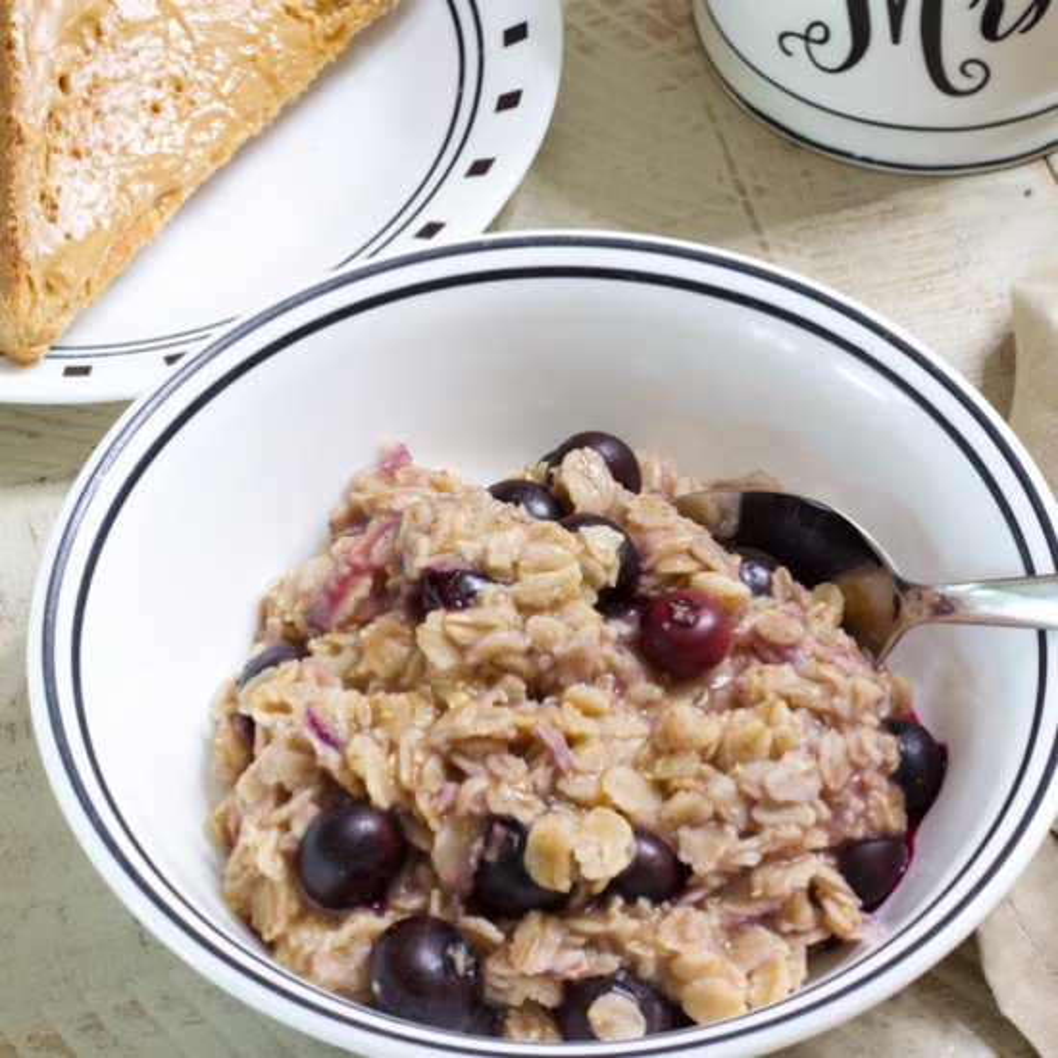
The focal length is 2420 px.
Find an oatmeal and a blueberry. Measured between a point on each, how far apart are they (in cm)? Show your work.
Oatmeal: pixel (554, 756), depth ≈ 35.1 cm
Blueberry: pixel (608, 1016), depth ≈ 34.1 cm
Gap in the image plane ≈ 3.6 cm
Depth gap = 35.1 - 34.1 = 1.0 cm
Distance = √(gap in the image plane² + depth gap²) = √(3.6² + 1.0²) = 3.7 cm
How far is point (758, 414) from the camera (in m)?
0.409
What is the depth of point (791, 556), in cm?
39.8
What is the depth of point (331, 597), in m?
0.383
